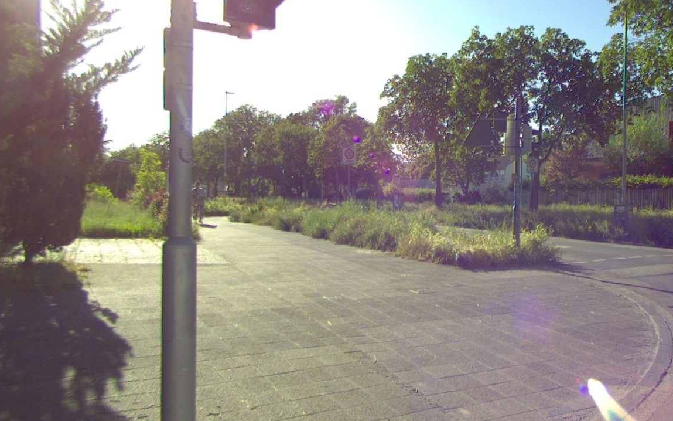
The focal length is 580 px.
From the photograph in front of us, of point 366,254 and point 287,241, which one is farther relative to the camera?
point 287,241

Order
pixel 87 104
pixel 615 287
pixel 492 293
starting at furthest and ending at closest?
pixel 87 104 > pixel 615 287 > pixel 492 293

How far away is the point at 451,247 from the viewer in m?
12.1

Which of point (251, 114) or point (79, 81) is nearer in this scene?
point (79, 81)

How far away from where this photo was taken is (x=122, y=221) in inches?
735

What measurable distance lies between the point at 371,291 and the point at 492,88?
64.0 ft

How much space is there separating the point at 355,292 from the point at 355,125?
6839 centimetres

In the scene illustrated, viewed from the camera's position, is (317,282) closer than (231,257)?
Yes

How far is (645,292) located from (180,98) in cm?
817

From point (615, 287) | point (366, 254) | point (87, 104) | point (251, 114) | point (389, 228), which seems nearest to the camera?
point (615, 287)

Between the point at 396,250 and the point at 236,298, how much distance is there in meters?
6.28

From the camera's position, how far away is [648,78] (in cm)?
2097

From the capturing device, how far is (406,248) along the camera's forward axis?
1336 cm

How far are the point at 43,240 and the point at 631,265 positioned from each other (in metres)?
10.9

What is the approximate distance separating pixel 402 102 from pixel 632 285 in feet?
88.1

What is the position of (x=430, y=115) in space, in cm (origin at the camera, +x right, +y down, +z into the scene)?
(565, -539, 3400)

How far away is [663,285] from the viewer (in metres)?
8.91

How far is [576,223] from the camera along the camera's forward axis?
21047mm

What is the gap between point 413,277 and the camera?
9.84m

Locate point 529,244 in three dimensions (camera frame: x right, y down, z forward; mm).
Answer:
(4241, 735, 12353)

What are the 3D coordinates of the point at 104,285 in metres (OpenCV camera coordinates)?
(-3.10, 0.98, 8.43)

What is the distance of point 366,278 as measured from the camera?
377 inches

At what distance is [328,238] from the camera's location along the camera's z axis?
1663 cm
